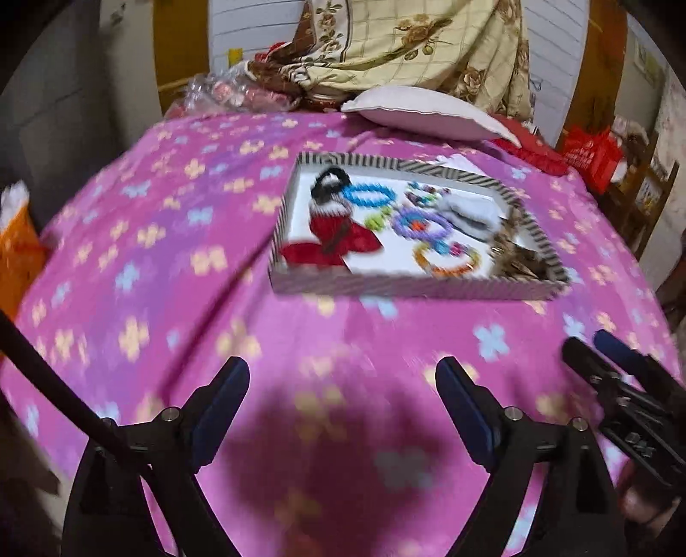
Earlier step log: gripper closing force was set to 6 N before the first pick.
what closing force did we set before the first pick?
6 N
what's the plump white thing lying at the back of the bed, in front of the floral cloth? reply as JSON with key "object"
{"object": "pillow"}
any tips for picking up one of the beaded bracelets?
Pinch the band gently, don't yank
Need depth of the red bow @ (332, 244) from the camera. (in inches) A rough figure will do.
9 inches.
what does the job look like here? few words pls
Sorting hair ties and bracelets
